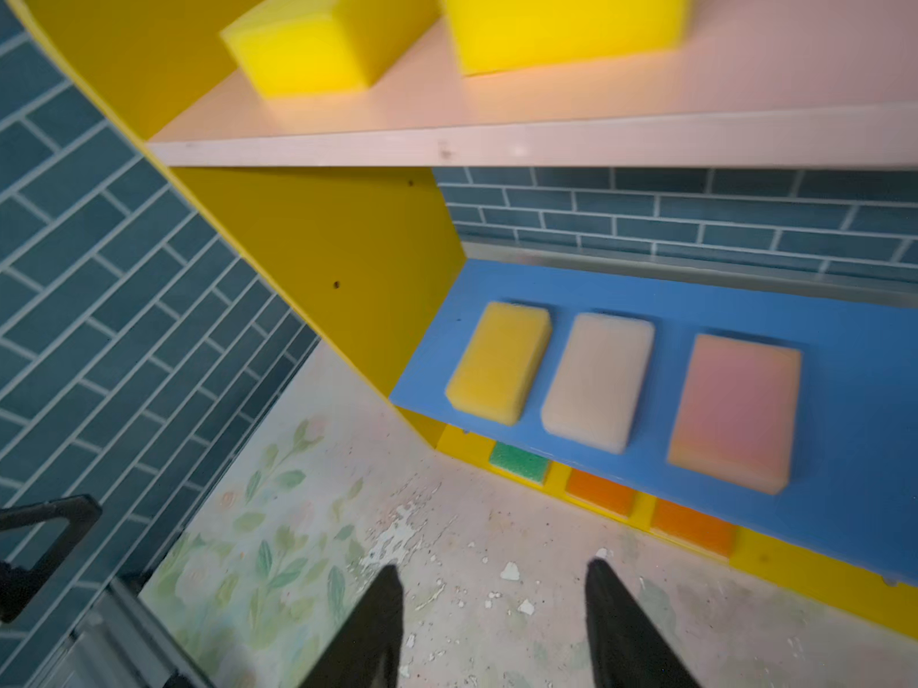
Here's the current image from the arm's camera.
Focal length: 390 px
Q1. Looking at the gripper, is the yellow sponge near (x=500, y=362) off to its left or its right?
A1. That's right.

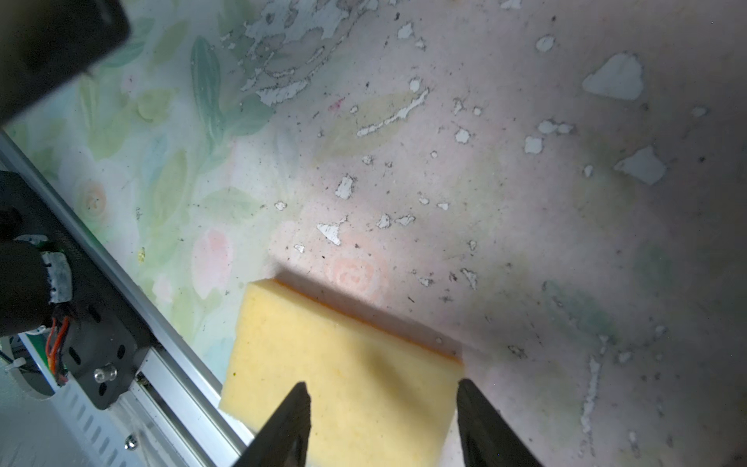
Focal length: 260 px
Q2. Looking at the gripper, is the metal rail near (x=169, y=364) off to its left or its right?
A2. That's left.

